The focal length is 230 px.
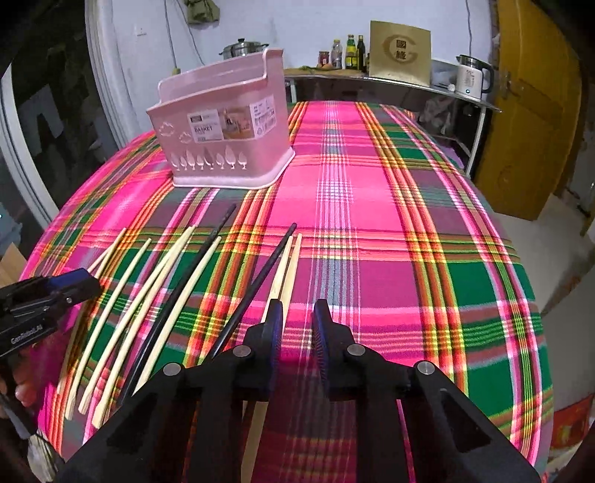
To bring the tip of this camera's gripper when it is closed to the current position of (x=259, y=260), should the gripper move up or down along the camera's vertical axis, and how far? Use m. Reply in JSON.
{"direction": "up", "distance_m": 0.029}

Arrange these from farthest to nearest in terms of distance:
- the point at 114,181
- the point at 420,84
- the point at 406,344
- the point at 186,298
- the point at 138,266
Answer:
1. the point at 420,84
2. the point at 114,181
3. the point at 138,266
4. the point at 186,298
5. the point at 406,344

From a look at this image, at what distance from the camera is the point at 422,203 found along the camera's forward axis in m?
0.188

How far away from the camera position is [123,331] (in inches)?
5.11

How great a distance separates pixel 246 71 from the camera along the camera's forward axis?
0.171m

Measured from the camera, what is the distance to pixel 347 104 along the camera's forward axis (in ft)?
1.484

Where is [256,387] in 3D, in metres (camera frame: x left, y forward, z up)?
(0.013, 0.064, -0.045)

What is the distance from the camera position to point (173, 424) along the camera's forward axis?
45mm

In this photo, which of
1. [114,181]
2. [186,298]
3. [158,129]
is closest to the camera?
[186,298]

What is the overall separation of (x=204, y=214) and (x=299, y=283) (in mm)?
122

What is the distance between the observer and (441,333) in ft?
0.370

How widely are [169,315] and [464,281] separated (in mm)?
210

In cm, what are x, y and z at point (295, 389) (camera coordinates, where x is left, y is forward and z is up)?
(0.0, 10.4, -7.4)

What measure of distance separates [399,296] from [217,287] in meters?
0.121

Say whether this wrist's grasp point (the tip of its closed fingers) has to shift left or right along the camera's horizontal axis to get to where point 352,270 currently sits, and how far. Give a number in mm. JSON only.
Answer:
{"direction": "right", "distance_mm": 37}

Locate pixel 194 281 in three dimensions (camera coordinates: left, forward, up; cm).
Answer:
(7.3, 15.3, -2.3)

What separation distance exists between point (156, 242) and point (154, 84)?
1.284m

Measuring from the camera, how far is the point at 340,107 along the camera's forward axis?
1.403ft

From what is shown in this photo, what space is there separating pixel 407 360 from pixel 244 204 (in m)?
0.183

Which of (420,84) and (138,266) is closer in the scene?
(138,266)

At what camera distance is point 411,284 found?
13.8 centimetres

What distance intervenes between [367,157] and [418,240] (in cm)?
14.0

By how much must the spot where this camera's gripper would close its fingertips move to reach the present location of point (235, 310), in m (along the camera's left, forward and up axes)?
(0.039, 0.009, -0.002)

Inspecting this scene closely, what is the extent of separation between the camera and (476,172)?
994mm

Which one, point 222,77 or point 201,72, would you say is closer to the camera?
point 222,77

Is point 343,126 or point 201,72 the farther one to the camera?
point 343,126

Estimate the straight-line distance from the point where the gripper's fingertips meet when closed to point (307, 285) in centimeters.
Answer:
2.3
